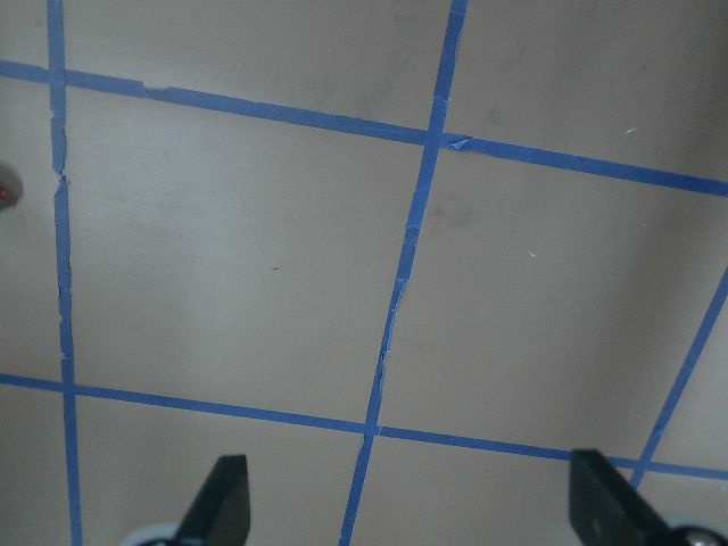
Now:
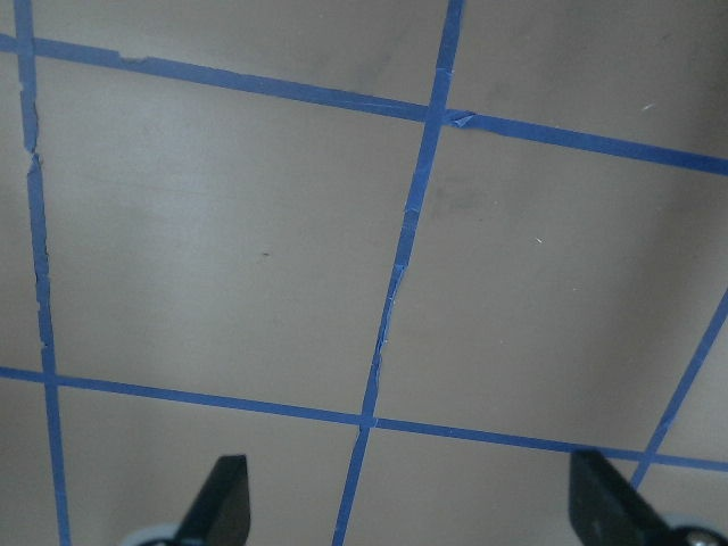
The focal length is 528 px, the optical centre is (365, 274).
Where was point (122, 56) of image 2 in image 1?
[146, 86]
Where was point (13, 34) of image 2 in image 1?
[46, 66]
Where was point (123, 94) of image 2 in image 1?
[145, 121]
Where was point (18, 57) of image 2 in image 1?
[50, 87]
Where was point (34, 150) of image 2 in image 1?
[62, 172]
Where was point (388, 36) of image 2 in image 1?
[389, 68]
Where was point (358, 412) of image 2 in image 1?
[362, 420]
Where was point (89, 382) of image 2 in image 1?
[105, 392]
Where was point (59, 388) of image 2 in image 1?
[77, 397]
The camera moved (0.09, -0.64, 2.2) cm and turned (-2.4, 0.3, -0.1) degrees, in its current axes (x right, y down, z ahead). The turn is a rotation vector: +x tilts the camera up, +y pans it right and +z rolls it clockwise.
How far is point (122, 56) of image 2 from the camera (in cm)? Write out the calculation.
In image 1: (146, 86)
Lens distortion: small
Corrected for the turn = (146, 86) rotated by (2.4, -0.3, 0.1) degrees = (140, 60)
Shift in x = 140 - 122 = 18 px
Pixels from centre = 140 - 365 = -225 px
Depth = (focal length * move right - pixels from centre * move ahead) / shift = (528 * 0.09 - (-225) * 2.2) / 18 = (47.52 - (-495)) / 18 = 542.52 / 18 = 30.1 cm
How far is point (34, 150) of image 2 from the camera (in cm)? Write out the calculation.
In image 1: (62, 172)
Lens distortion: small
Corrected for the turn = (62, 172) rotated by (2.4, -0.3, 0.1) degrees = (56, 148)
Shift in x = 56 - 34 = 22 px
Pixels from centre = 56 - 365 = -309 px
Depth = (focal length * move right - pixels from centre * move ahead) / shift = (528 * 0.09 - (-309) * 2.2) / 22 = (47.52 - (-679.8)) / 22 = 727.32 / 22 = 33.1 cm
